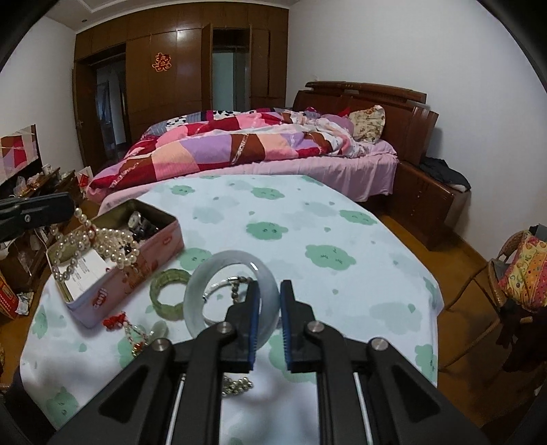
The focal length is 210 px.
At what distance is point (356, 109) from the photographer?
1628 millimetres

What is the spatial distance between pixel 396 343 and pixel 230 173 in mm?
928

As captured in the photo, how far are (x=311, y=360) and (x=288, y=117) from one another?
5.687 ft

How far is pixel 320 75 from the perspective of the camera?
219.1 centimetres

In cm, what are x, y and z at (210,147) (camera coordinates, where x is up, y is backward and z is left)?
(42.2, -93.9, 27.4)

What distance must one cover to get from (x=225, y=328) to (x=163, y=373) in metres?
0.032

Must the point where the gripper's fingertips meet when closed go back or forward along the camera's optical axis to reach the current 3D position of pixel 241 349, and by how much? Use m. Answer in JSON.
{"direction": "back", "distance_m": 0.058}

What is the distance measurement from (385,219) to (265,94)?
2.835 meters

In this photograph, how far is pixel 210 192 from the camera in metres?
0.430

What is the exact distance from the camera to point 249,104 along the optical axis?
2941 millimetres

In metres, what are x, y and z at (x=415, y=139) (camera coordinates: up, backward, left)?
(0.715, -1.176, -1.128)

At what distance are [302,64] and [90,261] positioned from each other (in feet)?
11.579

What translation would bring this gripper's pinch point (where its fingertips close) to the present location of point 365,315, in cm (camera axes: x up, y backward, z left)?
(-5.3, -7.2, -10.8)

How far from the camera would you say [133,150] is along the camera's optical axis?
1.158m

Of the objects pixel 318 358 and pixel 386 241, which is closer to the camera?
pixel 318 358

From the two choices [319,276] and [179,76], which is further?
[179,76]

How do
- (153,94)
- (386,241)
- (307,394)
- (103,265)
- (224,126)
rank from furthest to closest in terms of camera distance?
(153,94) → (224,126) → (386,241) → (103,265) → (307,394)

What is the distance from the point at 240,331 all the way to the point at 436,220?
1.520 metres

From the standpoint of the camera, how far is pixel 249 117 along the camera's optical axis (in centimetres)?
127.8

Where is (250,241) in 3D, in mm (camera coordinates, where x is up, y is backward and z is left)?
(-12, -310, 25)

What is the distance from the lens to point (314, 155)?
1163 millimetres

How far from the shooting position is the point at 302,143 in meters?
1.168

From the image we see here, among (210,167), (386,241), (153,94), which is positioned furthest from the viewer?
(153,94)

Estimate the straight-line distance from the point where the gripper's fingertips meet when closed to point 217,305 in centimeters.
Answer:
11.7

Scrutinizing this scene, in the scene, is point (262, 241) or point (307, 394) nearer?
point (307, 394)

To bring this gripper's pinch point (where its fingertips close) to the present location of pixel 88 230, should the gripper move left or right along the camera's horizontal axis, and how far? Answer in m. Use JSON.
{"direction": "left", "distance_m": 0.136}

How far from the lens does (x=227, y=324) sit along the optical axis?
0.261 feet
